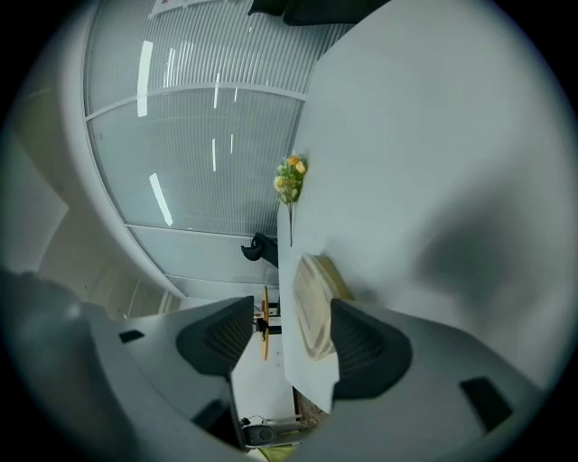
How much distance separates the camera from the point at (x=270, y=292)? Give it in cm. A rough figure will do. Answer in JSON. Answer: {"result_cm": 220}
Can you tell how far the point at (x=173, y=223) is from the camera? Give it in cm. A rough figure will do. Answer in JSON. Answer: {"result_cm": 100}
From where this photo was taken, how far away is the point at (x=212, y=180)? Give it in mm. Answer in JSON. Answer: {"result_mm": 818}
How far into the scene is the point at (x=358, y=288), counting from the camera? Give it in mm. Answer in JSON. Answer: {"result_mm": 158}
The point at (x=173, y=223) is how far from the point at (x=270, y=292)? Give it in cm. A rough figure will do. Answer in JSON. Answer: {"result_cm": 180}
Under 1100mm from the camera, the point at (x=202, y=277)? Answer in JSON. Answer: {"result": false}
